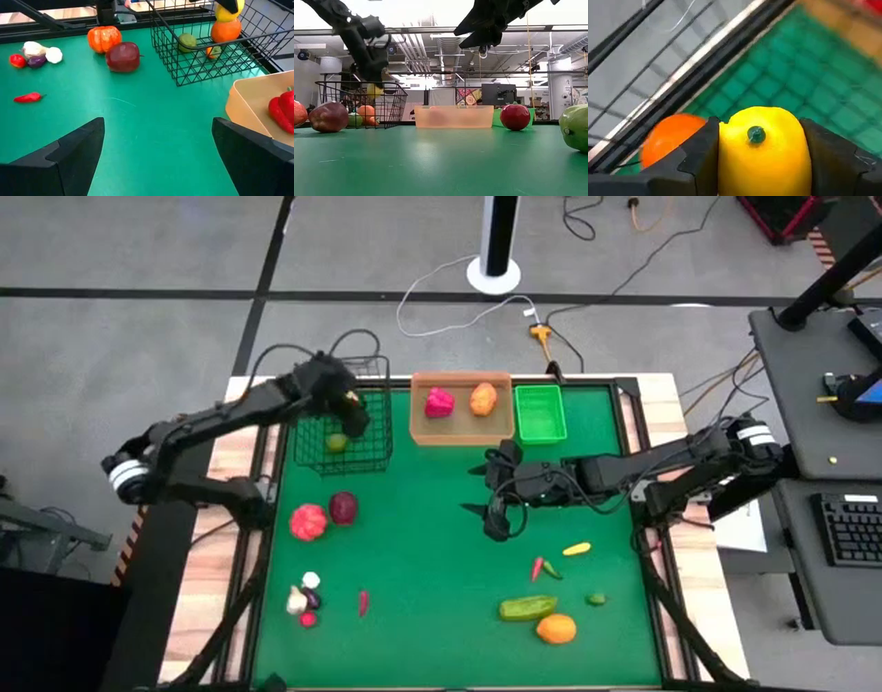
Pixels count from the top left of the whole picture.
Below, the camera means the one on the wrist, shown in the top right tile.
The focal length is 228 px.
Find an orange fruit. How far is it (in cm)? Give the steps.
Location: (672, 134)
Edges: (639, 158), (692, 115)
Apparent size = √((692 − 639)² + (158 − 115)²) = 68 px
Physical size ≈ 5.4 cm
Depth = focal length × physical size ÷ apparent size = 228 × 5.4 ÷ 68 = 18.1 cm
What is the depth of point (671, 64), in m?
1.247
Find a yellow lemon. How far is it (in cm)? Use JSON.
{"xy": [759, 159], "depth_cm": 8.1}
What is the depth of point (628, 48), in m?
1.392
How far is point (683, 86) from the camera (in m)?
0.258
